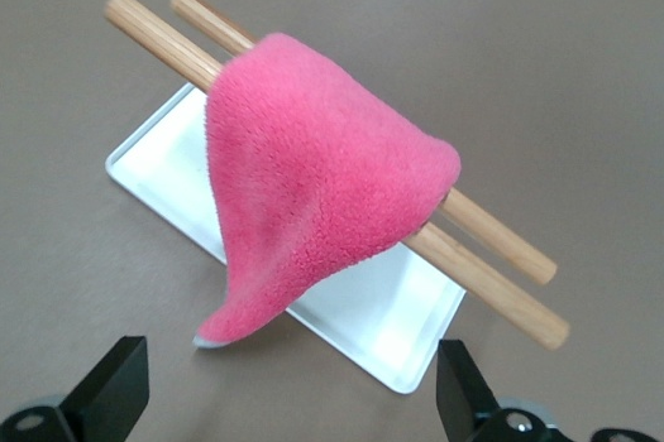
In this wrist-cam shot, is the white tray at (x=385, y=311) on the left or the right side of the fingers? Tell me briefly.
Should be right.

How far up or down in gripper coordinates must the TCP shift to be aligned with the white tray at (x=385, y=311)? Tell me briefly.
It's 1.8 inches down.

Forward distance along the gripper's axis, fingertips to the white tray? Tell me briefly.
Around 6.0 inches to go.

